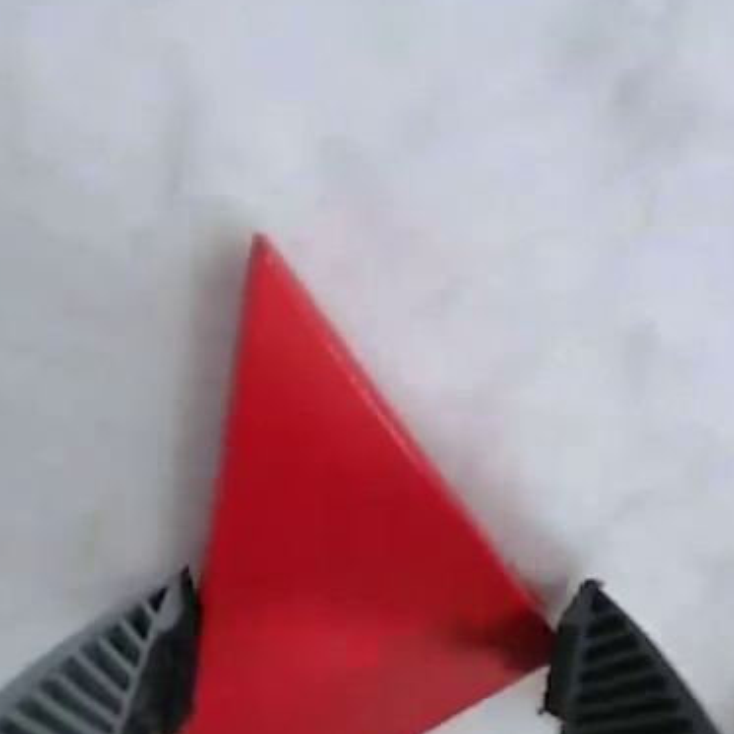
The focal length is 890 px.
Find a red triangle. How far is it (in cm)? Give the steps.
Position in the image: (363, 612)
Endpoints: (207, 553), (527, 595)
Span in the image = √((527 − 207)² + (595 − 553)²) = 323 px
Actual span ≈ 4.2 cm
Depth = focal length × actual span ÷ span in the image = 890 × 4.2 ÷ 323 = 11.6 cm
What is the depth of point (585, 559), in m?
0.122
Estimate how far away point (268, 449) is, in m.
0.108
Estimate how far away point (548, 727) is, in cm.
13.4
